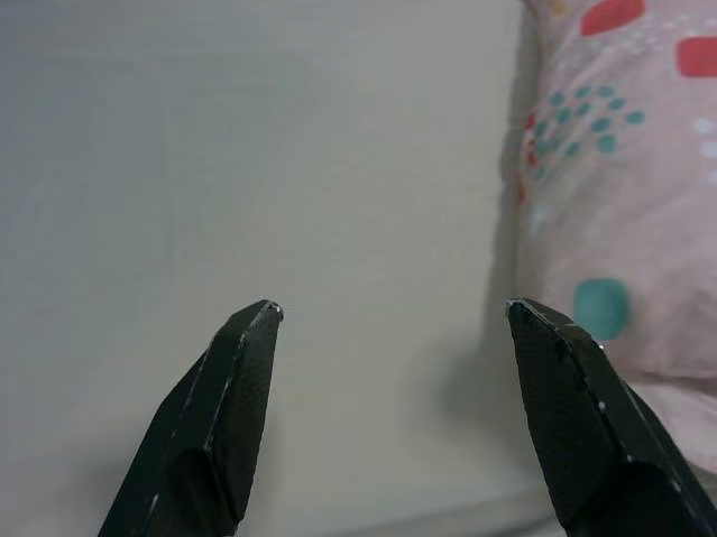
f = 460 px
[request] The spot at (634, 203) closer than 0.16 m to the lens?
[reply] no
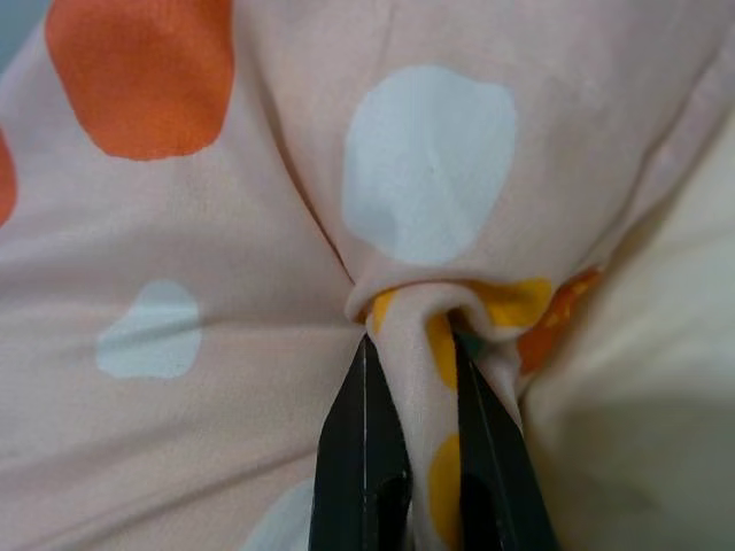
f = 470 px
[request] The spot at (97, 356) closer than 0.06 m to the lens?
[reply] no
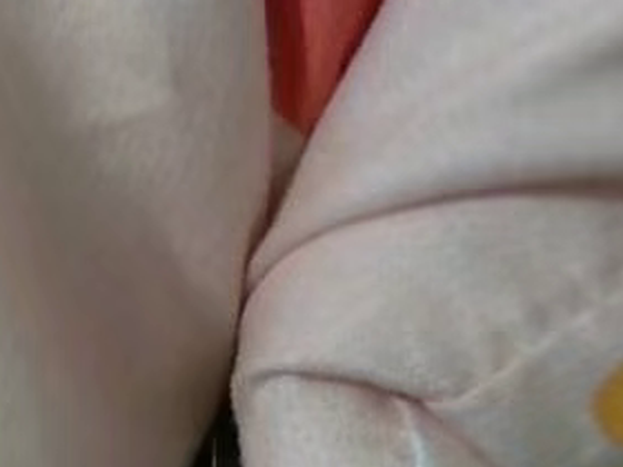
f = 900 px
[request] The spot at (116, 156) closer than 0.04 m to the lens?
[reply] no
